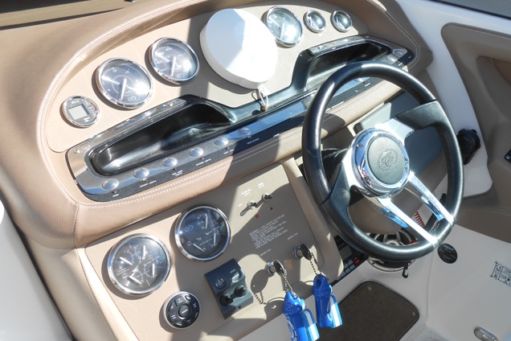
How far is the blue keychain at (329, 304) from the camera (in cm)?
96.5
